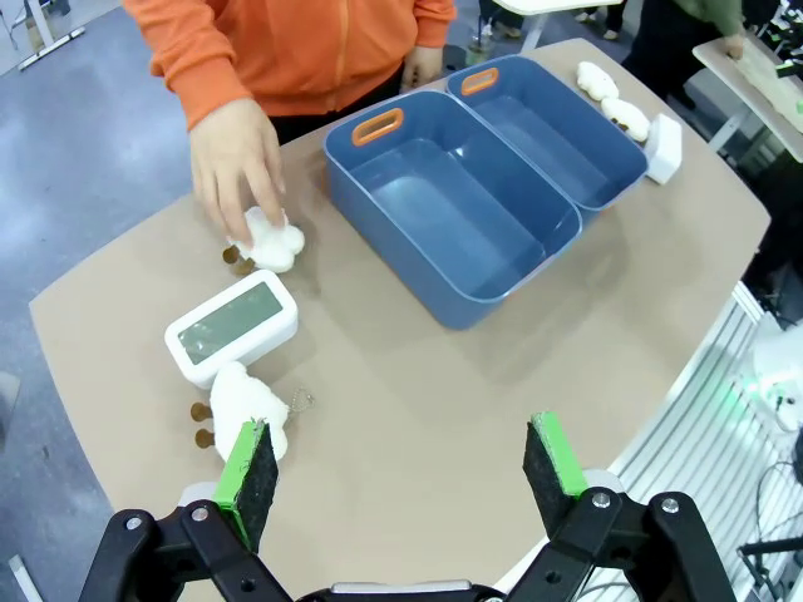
If x were measured leftward from the right edge, which of the plush toy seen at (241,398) and the image centre would have the higher x, the object or the centre?
A) the object
B) the centre
=> A) the object
Would turning the camera left swing it away from or toward the plush toy?
A) toward
B) away from
=> A) toward
